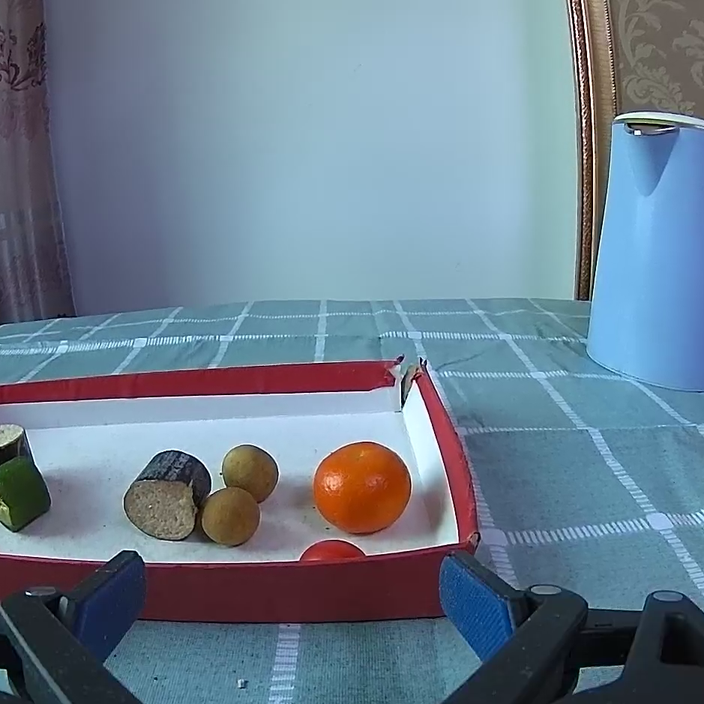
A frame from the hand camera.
**Question:** If you read the image row by row starting at the bottom edge, which of the light blue kettle or the orange at [360, 486] comes up first?
**Answer:** the orange

**Question:** Which would hide a smaller part of the camera image when carried close to the lens, the orange at [360, 486] or the light blue kettle?
**Answer:** the orange

**Question:** To swap the light blue kettle and the orange at [360, 486], which way should someone at the camera slide the light blue kettle, left or right?
**Answer:** left

**Question:** In a horizontally flipped copy of this photo, which side would the orange at [360, 486] be on compared with the light blue kettle, right or left?
**Answer:** right

**Question:** If someone claimed the light blue kettle is larger than the orange at [360, 486], would they be in error?
**Answer:** no

